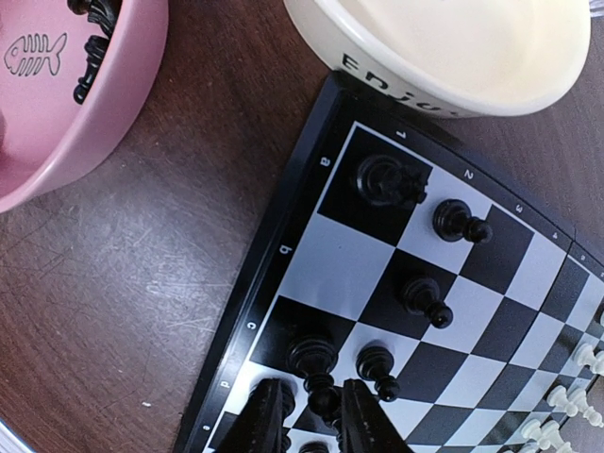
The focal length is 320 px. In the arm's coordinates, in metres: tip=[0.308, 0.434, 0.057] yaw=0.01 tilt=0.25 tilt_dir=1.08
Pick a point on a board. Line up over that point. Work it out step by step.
Board: pixel (330, 257)
Spot straight below the gripper: (310, 389)
Error right in the image ≈ 0.010 m
Error up in the image ≈ 0.039 m
Image right, in the arm's axes = (cos(yaw), sin(yaw)) = (cos(0.01), sin(0.01)) = (1.000, 0.010)
Image up, in the arm's axes = (-sin(yaw), cos(yaw)) = (-0.010, 1.000)
Move = error right * image right + error up * image up = 0.010 * (1.000, 0.010) + 0.039 * (-0.010, 1.000) = (0.010, 0.039) m
Goal = tip + move = (0.308, 0.434) + (0.010, 0.039) = (0.318, 0.473) m
Distance to move = sqrt(0.010^2 + 0.039^2) = 0.040 m
Lined up before the move (within 0.02 m)? 0.040 >= 0.02, so no
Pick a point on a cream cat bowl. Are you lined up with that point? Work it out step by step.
Cream cat bowl: pixel (454, 58)
Spot straight below the gripper: (310, 389)
Error right in the image ≈ 0.061 m
Error up in the image ≈ 0.112 m
Image right, in the arm's axes = (cos(yaw), sin(yaw)) = (cos(0.01), sin(0.01)) = (1.000, 0.010)
Image up, in the arm's axes = (-sin(yaw), cos(yaw)) = (-0.010, 1.000)
Move = error right * image right + error up * image up = 0.061 * (1.000, 0.010) + 0.112 * (-0.010, 1.000) = (0.060, 0.113) m
Goal = tip + move = (0.308, 0.434) + (0.060, 0.113) = (0.368, 0.547) m
Distance to move = sqrt(0.060^2 + 0.113^2) = 0.128 m
Lined up (within 0.02 m)? 0.128 >= 0.02, so no
